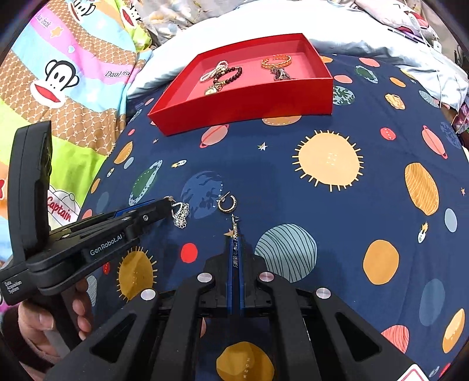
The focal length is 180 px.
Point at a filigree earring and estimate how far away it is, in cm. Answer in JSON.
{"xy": [181, 215], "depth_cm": 18.2}
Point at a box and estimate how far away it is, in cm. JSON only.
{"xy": [243, 105], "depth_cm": 19.2}
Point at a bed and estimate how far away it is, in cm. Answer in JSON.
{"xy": [322, 182], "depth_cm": 14.6}
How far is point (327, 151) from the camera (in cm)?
15.7
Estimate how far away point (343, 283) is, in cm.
10.6
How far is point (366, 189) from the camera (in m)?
0.128
